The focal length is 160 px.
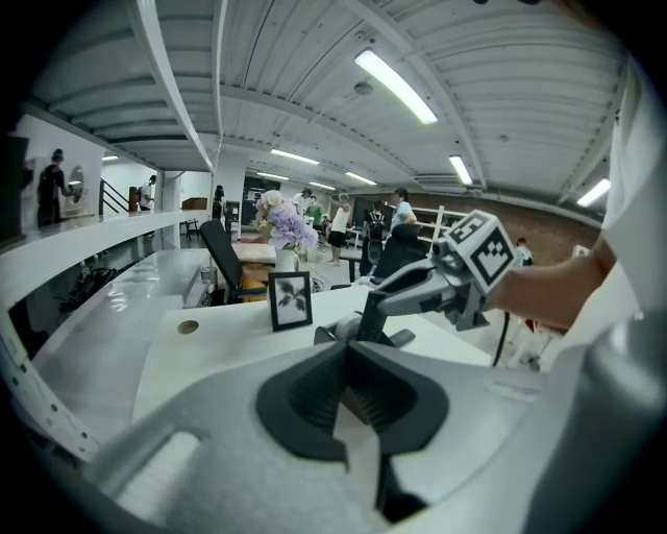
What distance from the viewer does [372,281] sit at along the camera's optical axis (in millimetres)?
972

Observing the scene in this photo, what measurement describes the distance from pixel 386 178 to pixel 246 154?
4553 mm

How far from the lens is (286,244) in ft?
1.238

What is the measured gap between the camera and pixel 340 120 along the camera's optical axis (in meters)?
2.247

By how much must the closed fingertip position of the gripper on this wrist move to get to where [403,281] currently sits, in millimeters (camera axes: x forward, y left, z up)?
(133, -94, 26)

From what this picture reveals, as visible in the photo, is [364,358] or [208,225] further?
[208,225]

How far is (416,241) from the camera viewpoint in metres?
1.215

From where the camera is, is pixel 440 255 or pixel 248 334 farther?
pixel 248 334

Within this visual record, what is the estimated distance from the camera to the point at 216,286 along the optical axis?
1698 millimetres

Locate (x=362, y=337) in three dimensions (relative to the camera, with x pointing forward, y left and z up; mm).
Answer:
(228, -33, -113)

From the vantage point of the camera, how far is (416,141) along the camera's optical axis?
7.890ft

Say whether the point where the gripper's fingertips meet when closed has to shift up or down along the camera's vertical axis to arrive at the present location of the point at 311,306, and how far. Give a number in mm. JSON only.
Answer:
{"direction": "down", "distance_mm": 66}

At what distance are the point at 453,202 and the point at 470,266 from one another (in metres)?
5.073

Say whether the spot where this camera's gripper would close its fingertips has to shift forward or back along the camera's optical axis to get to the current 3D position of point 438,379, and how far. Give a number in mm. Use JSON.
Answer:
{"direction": "back", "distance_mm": 58}

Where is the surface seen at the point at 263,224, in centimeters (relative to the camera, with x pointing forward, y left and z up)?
(34.4, 18.3, 9.4)

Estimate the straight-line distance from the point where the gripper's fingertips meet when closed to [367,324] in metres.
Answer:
0.124

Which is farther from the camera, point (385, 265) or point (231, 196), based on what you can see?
point (231, 196)

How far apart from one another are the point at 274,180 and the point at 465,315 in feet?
19.709

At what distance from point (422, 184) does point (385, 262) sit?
386.8 centimetres

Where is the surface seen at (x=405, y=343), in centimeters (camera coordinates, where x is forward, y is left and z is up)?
(40.2, -18.6, -22.6)

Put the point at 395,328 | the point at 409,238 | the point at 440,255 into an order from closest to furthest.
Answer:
the point at 440,255
the point at 395,328
the point at 409,238

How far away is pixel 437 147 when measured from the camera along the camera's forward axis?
7.763ft

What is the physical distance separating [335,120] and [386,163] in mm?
1924

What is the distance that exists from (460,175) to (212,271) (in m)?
4.584

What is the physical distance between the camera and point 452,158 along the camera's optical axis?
201.7cm

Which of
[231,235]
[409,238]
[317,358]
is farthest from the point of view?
[231,235]

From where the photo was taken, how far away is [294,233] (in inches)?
14.26
